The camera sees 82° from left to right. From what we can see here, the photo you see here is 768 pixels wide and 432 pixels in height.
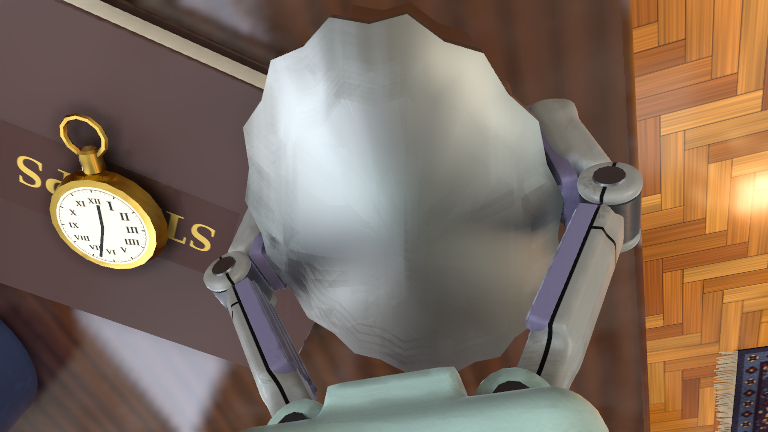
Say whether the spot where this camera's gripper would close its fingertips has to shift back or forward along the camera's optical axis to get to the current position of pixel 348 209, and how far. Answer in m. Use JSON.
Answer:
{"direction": "back", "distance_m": 0.034}

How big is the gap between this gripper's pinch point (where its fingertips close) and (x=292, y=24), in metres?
0.093

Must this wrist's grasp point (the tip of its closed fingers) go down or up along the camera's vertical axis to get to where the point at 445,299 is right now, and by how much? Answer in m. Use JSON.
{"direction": "down", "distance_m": 0.031}

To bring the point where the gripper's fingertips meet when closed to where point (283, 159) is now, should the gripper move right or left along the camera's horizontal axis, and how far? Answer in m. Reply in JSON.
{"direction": "left", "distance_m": 0.027}

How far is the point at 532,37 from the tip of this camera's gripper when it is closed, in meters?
0.091

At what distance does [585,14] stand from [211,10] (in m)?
0.146

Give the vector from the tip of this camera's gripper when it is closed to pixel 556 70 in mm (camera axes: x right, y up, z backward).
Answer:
(63, 48, -51)

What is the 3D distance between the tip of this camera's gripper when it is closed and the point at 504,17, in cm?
8.8

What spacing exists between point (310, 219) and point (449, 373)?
0.048 m

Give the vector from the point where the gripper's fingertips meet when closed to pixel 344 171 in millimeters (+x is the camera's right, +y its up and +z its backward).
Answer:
(-15, -2, 38)

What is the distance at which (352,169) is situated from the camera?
3.57 inches

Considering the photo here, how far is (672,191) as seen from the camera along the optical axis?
41.92 inches

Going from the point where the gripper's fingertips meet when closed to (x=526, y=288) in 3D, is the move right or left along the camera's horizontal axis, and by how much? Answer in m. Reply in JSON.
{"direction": "right", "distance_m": 0.027}

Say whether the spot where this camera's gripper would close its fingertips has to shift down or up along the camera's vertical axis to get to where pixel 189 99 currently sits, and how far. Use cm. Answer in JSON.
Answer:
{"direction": "up", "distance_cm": 3.2}

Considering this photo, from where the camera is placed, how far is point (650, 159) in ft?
3.372

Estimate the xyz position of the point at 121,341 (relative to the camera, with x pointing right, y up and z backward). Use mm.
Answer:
(-167, -80, -283)

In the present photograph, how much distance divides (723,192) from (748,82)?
0.858ft

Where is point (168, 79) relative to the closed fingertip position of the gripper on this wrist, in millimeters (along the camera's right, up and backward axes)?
(-85, 39, -34)

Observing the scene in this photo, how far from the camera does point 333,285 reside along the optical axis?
0.107m

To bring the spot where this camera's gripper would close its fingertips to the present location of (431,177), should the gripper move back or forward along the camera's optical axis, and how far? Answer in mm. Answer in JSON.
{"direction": "back", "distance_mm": 39}
